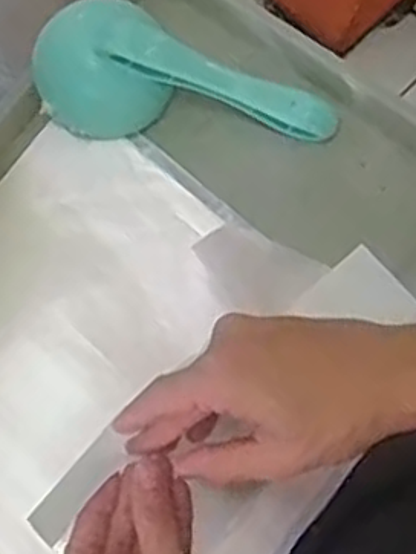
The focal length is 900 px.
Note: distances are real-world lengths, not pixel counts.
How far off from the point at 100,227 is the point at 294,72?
0.580 ft

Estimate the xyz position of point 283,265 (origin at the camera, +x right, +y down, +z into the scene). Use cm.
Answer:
(4.4, -0.7, 53.6)

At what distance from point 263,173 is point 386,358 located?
0.229m

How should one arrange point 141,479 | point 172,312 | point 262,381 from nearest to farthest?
point 262,381, point 141,479, point 172,312

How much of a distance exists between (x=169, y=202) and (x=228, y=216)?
1.60 inches

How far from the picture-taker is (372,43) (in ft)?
5.197

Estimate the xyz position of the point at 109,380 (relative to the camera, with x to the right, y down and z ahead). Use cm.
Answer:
(-6.3, 6.4, 57.2)

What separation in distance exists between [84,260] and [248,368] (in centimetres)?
19.6

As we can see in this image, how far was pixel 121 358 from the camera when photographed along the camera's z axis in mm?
574

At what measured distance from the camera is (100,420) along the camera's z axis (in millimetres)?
569

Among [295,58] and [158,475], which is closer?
[158,475]

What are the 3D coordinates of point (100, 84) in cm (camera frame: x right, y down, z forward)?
(-7.0, -12.5, 57.1)

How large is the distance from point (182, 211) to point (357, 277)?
12.4 centimetres

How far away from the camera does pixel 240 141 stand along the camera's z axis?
0.616 m

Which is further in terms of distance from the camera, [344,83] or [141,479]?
[344,83]

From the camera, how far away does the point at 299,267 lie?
1.779ft

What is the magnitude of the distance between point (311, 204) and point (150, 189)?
0.110 metres

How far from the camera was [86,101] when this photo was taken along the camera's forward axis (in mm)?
578

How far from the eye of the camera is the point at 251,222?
610mm

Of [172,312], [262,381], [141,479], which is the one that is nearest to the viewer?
[262,381]

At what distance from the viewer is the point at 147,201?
0.598 metres

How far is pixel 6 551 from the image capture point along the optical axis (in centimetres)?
55.3
